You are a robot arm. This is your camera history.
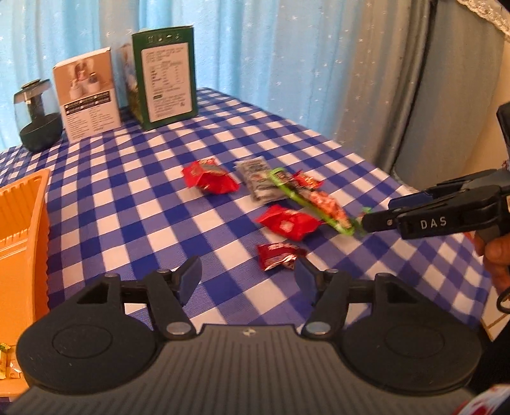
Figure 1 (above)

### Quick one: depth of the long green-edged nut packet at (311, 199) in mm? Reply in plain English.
I'd estimate 255 mm.

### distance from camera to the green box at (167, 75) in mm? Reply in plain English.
398 mm, roughly.

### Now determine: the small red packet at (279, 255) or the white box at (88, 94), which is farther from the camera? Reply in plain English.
I think the white box.

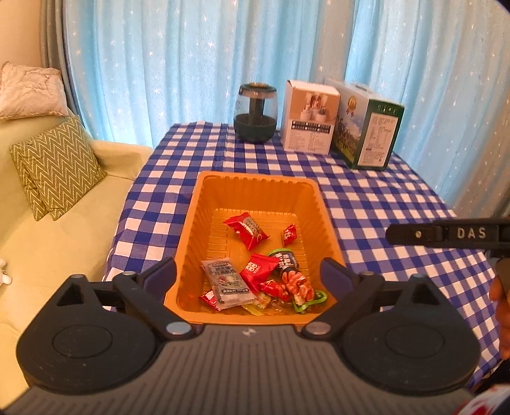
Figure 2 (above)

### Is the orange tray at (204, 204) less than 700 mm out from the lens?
yes

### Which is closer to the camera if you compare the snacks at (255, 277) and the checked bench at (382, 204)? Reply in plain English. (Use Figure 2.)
The nearer one is the snacks.

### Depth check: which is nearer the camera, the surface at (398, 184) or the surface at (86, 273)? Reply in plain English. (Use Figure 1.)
The closer one is the surface at (86, 273).

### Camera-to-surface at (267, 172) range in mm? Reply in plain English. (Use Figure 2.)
It's roughly 555 mm from the lens.

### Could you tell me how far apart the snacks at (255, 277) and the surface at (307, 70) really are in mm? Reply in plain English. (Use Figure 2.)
It's about 811 mm.

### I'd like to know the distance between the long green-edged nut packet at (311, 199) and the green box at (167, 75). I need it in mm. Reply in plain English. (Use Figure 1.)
The distance is about 362 mm.

